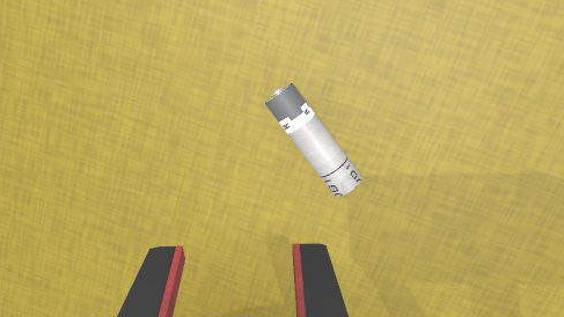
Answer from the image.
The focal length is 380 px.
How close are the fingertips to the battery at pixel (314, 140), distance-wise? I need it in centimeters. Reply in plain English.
Straight-line range from the fingertips to the battery at pixel (314, 140): 6.6 centimeters.
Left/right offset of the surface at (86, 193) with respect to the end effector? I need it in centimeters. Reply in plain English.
Laterally, the surface at (86, 193) lies away from the gripper tips by 8.2 centimeters to the left.
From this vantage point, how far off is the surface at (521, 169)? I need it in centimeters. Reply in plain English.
The surface at (521, 169) lies at roughly 15.8 centimeters from the camera.
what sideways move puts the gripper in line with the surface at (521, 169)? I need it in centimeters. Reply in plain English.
With respect to the gripper tips, the lateral displacement of the surface at (521, 169) is 11.4 centimeters to the right.
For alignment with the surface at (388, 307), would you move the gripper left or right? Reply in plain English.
To reach the surface at (388, 307), the hand has to go right.
